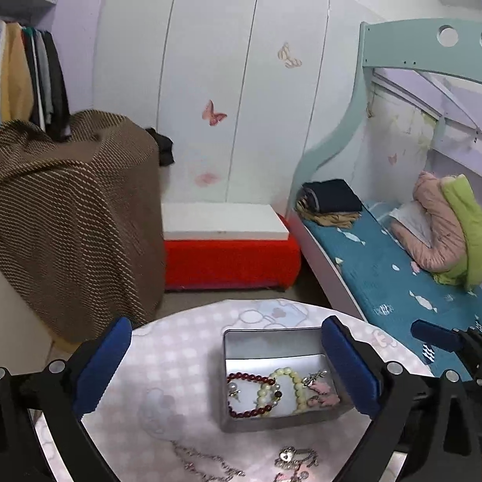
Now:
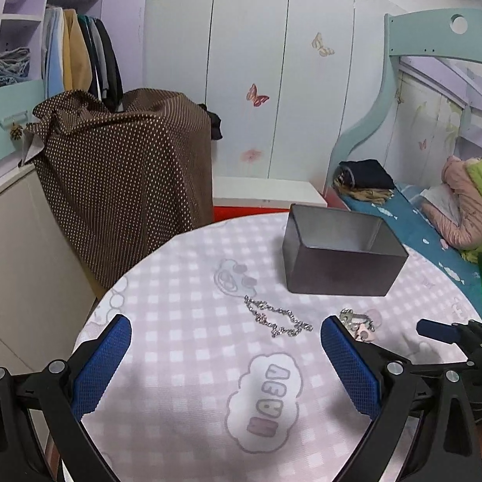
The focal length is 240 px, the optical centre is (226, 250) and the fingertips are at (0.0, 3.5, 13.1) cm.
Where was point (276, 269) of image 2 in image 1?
[208, 401]
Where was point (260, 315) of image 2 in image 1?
[188, 464]
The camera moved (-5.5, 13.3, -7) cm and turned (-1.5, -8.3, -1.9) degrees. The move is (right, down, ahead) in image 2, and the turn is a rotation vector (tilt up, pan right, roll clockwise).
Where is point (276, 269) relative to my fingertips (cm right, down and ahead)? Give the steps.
Match in image 1: (208, 401)
Lens distortion: too large to triangulate
Depth ~ 29.6 cm
Right of the camera ~ 6.3 cm
Down from the camera ~ 2.5 cm
Offset = (right, down, depth) - fingertips = (6.3, 2.5, 29.6) - (0.0, 3.5, 13.1) = (6.3, -1.0, 16.5) cm
Is that point where the fingertips would close? no
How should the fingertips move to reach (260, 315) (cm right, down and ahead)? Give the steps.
Match in image 1: (188, 464)
Lens distortion: too large to triangulate
Depth ~ 23.9 cm
Right of the camera ~ 3.5 cm
Down from the camera ~ 6.8 cm
Offset = (right, down, depth) - fingertips = (3.5, 6.8, 23.9) - (0.0, 3.5, 13.1) = (3.5, 3.3, 10.8) cm
Is that point where the fingertips would close? no
